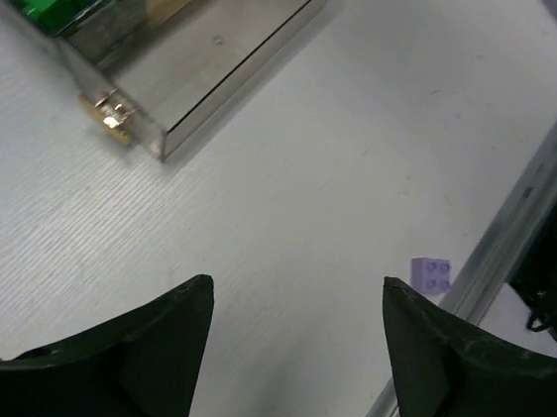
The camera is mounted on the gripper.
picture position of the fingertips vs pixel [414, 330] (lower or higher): higher
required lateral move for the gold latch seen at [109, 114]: left
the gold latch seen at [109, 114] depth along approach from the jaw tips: 13.7 cm
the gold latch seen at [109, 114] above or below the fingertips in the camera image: above
